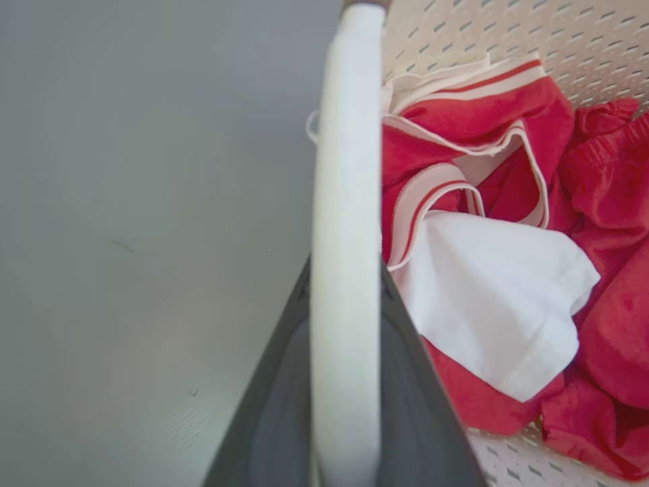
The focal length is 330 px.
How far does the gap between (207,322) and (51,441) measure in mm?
112

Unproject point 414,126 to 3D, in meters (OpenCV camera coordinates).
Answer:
(0.036, -0.047, 0.129)

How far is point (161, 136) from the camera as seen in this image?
204 millimetres

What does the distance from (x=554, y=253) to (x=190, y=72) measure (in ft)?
0.75

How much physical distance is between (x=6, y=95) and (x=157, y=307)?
0.511ft

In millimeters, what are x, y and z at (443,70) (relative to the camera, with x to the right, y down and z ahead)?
(49, -72, 132)

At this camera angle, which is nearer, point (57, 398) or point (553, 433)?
point (553, 433)

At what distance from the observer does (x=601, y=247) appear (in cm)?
14.3

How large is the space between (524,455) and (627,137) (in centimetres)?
15.9

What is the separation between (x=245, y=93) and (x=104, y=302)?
6.10 inches

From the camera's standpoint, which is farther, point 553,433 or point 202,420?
point 202,420

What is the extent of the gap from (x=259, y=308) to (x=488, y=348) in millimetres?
129

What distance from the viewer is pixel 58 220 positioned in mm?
195

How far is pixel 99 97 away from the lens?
0.20 metres

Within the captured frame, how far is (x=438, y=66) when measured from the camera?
131 mm

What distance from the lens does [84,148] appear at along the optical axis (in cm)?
19.7

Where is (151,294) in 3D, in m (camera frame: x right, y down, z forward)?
(-0.105, 0.031, 0.201)

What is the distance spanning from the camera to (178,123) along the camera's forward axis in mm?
205

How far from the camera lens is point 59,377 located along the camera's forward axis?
0.19m

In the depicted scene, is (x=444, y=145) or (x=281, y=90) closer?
(x=444, y=145)

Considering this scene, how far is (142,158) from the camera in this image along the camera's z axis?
0.20 metres
